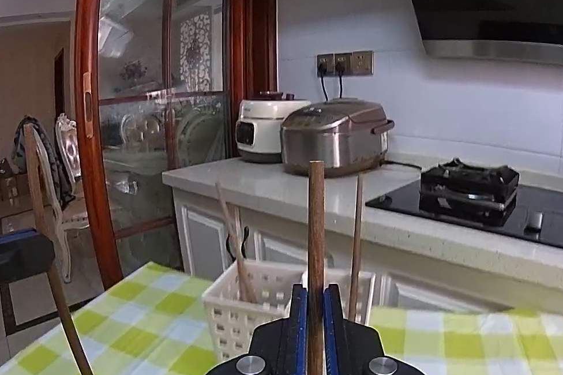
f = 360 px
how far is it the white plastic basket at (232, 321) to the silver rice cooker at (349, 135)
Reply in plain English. The silver rice cooker at (349, 135) lies at a distance from the white plastic basket at (232, 321) of about 0.757 meters.
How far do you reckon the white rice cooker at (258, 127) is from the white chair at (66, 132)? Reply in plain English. In the real scene, the white rice cooker at (258, 127) and the white chair at (66, 132) are separated by 2.522 meters, point to point.
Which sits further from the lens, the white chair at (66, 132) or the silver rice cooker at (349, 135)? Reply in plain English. Of the silver rice cooker at (349, 135) and the white chair at (66, 132), the camera is farther from the white chair.
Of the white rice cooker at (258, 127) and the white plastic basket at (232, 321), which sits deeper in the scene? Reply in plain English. Measured from the camera, the farther of the white rice cooker at (258, 127) and the white plastic basket at (232, 321) is the white rice cooker.
